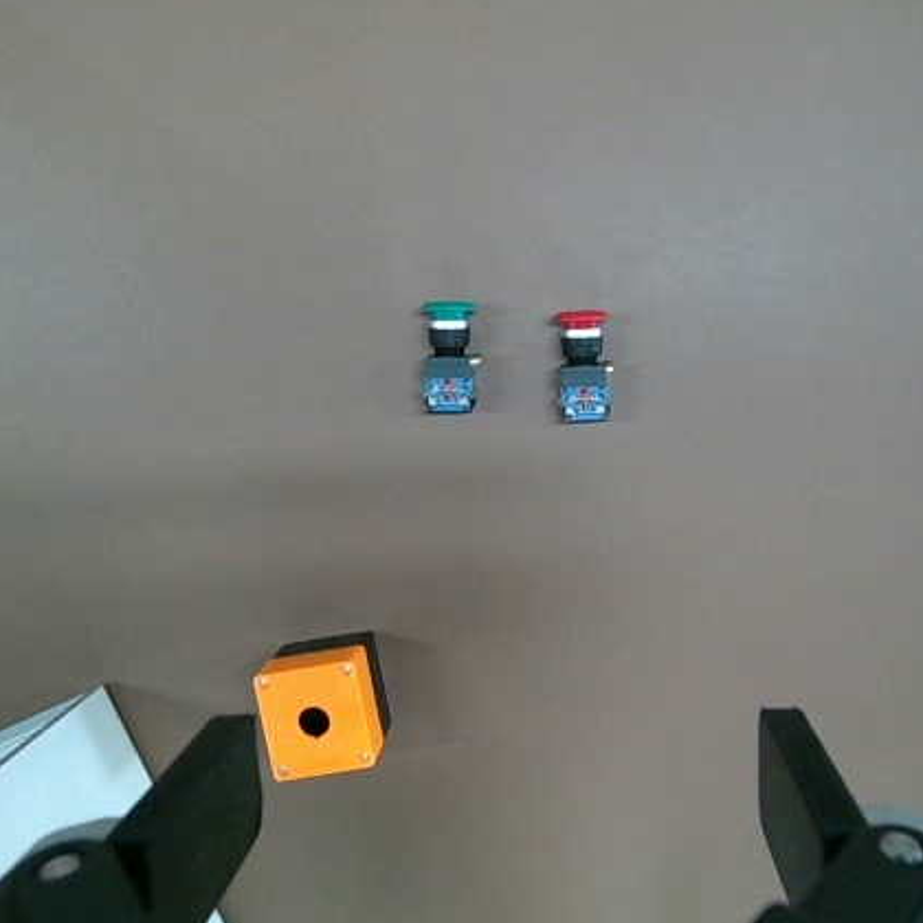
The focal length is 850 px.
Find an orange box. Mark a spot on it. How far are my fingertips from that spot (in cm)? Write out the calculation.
Where the fingertips would meet: at (509, 726), depth ≈ 16.4 cm
Orange box: at (324, 708), depth ≈ 58.9 cm
Ahead = object depth − fingertip depth = 58.9 − 16.4 = 42.5 cm
Right of the fingertips ≈ -15.7 cm
Down from the fingertips ≈ 14.3 cm
Distance = √(ahead² + right² + down²) = √(42.5² + (-15.7)² + 14.3²) = 47.5 cm
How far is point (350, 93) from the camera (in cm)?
60.8
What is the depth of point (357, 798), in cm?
66.2
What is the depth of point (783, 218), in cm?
61.7
